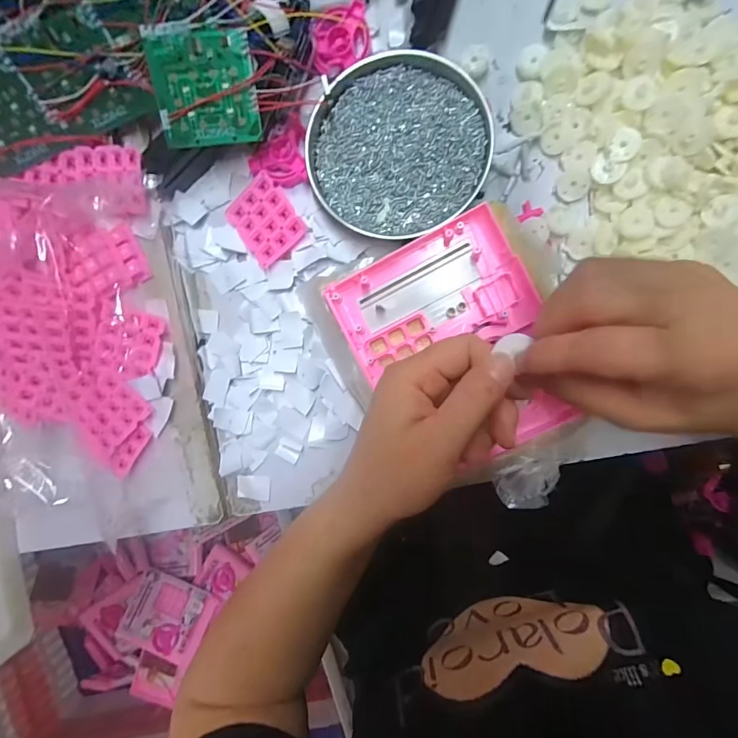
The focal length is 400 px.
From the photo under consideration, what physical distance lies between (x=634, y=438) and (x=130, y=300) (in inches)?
17.21

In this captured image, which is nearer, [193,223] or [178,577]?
[193,223]

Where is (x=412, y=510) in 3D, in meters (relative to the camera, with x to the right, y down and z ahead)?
(0.022, 0.071, 0.202)

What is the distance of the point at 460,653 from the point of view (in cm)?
22.4

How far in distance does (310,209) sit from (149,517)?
299mm

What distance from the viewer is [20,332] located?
32.1cm

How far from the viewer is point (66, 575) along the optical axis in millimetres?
940

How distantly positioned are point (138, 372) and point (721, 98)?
48.3cm

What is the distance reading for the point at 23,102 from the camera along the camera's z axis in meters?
0.303

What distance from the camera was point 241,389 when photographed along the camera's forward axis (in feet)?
1.138

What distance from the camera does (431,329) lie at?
0.295 metres

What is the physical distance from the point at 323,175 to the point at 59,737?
1360 mm

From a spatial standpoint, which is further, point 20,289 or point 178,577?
point 178,577

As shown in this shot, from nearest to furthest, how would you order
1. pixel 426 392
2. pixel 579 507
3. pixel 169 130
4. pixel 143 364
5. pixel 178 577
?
pixel 426 392 → pixel 169 130 → pixel 143 364 → pixel 579 507 → pixel 178 577

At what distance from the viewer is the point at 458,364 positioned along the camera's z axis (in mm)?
215

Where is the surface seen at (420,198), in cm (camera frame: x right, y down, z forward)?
(4.1, -13.4, 31.6)

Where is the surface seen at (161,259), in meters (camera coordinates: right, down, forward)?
(-0.176, -0.093, 0.341)

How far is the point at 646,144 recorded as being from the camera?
288mm

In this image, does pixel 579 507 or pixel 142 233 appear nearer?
pixel 142 233

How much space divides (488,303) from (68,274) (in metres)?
0.335

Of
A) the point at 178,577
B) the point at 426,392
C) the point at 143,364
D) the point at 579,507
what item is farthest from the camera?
the point at 178,577

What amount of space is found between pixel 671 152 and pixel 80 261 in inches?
18.05

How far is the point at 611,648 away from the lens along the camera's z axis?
0.669ft
